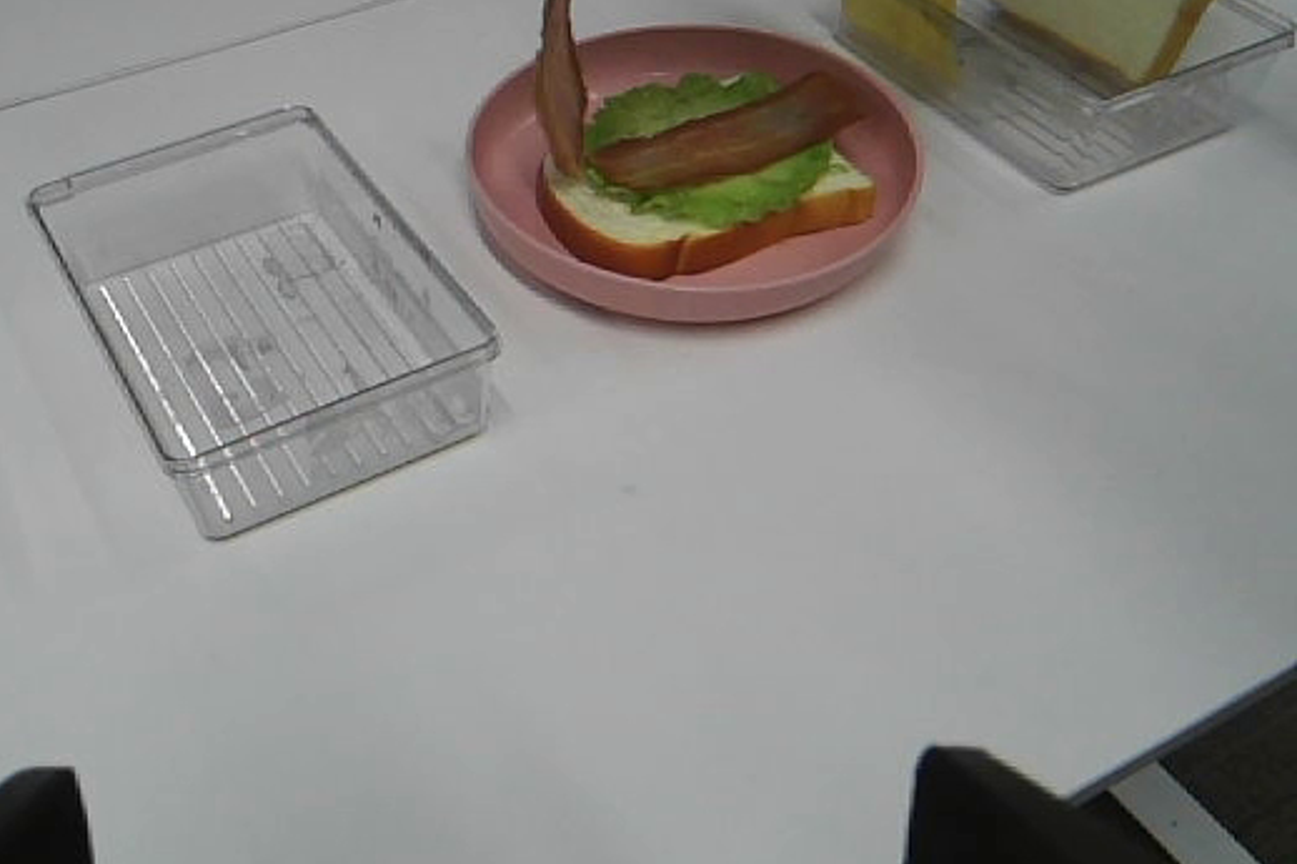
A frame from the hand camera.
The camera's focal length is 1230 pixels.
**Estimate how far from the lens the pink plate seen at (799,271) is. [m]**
0.549 m

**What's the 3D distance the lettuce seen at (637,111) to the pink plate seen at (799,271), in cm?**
12.0 cm

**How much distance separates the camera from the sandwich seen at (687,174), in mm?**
552 mm

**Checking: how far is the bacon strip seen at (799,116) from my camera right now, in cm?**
56.6 cm

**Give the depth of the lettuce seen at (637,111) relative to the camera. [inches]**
23.5 in

